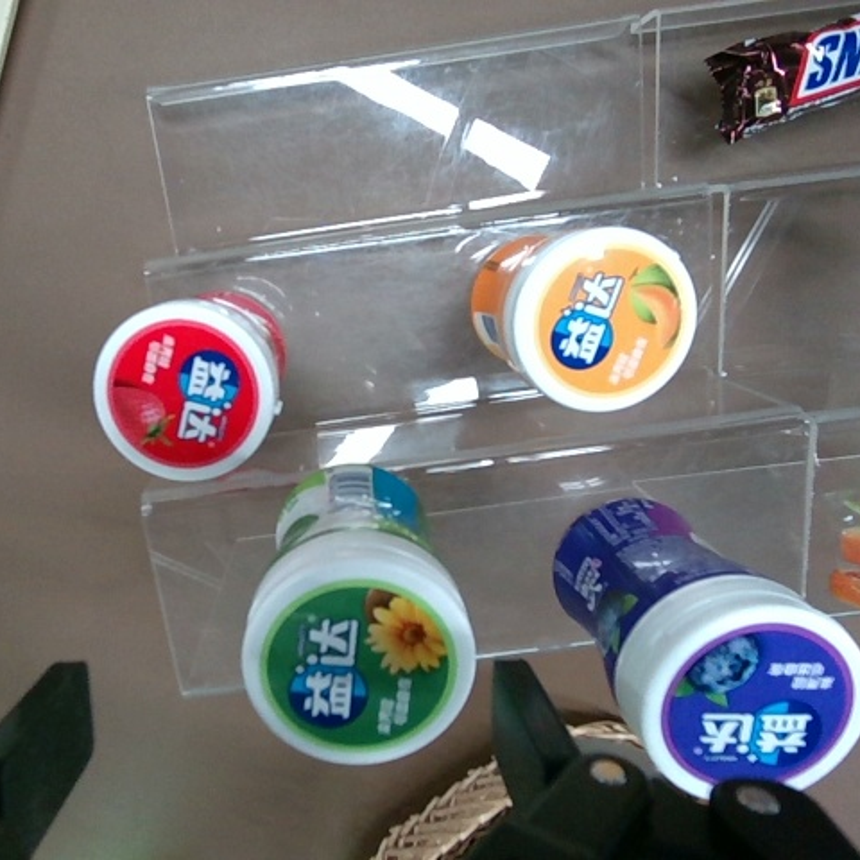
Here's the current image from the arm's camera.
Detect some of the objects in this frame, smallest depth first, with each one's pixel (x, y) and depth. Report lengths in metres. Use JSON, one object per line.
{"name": "orange lid gum bottle", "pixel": [597, 319], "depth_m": 0.203}
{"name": "red lid gum bottle", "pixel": [185, 389], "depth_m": 0.206}
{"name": "woven basket", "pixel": [454, 821], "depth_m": 0.386}

